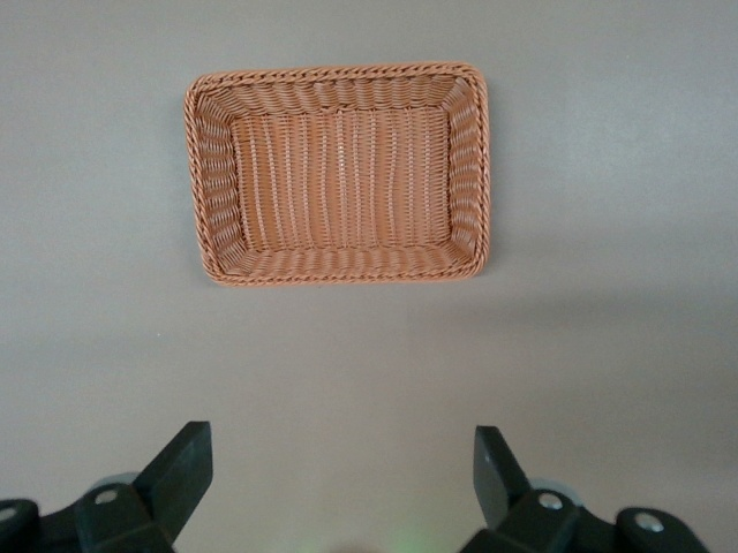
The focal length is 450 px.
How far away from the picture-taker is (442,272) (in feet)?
1.75

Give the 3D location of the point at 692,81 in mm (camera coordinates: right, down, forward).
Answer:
(393, -247, 545)

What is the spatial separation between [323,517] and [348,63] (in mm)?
640

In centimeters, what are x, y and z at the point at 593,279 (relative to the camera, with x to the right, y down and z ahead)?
(29.4, -0.3, 59.3)

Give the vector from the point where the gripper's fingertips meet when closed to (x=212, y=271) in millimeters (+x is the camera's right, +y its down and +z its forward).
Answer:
(-183, -75, 376)

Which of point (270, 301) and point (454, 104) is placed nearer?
point (454, 104)

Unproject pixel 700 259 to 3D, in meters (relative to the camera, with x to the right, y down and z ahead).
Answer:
(0.433, -0.029, 0.584)

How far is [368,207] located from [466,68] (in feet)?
0.65

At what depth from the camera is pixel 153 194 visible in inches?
23.12

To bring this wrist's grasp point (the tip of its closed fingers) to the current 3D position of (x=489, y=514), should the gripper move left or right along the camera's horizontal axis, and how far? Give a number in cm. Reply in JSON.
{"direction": "right", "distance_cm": 4.5}

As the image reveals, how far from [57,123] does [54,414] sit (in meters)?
0.41

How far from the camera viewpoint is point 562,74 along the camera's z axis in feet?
1.80

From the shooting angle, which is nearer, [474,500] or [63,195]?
[63,195]

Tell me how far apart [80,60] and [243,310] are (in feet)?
1.23

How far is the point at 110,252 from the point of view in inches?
23.75

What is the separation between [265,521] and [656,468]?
58.2cm

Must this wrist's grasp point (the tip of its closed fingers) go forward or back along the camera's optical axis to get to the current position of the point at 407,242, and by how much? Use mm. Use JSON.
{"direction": "forward", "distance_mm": 420}

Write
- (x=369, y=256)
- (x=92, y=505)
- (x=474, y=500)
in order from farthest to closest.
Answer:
(x=474, y=500) > (x=369, y=256) > (x=92, y=505)

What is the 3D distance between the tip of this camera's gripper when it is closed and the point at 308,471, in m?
0.55

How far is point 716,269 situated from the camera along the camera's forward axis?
586 millimetres

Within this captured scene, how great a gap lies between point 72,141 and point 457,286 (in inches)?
21.25

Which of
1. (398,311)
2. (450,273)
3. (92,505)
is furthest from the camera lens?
(398,311)

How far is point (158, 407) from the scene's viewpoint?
0.64 m

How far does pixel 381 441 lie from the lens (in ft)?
2.11

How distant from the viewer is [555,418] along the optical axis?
0.63 metres

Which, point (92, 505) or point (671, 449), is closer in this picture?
point (92, 505)

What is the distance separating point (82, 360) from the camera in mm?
633
